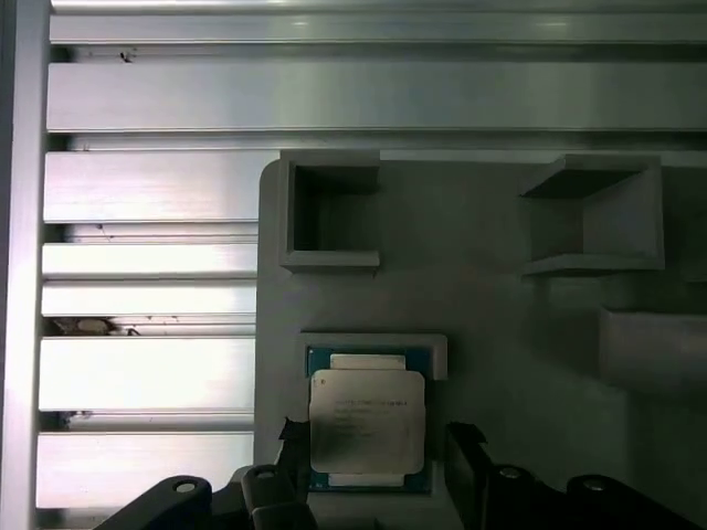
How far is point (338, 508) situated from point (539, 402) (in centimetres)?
9.2

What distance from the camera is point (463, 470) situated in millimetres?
124

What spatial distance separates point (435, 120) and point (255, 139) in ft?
0.26

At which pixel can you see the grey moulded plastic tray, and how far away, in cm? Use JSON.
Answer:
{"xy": [529, 330], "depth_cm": 17.9}

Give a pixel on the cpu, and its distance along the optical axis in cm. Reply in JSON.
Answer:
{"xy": [367, 426], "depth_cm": 16.2}

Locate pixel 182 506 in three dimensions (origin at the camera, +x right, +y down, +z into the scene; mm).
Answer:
(-37, 51, 94)

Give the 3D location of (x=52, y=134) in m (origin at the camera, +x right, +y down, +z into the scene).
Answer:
(-0.131, -0.060, 0.190)

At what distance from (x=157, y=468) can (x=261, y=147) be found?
0.469 feet

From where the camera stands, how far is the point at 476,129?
0.622 feet

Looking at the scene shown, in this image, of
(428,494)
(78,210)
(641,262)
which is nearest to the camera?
(641,262)

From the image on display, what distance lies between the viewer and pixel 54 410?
183mm

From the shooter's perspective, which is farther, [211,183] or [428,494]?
[211,183]

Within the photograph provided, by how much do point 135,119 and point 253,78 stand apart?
0.05 m

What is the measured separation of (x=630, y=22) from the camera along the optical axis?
0.19 meters

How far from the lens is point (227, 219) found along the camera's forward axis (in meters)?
0.19

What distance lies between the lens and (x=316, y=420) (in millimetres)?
162

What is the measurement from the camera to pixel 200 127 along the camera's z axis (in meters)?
0.19

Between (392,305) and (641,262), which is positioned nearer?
(641,262)

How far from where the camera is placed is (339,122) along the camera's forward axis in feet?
0.62
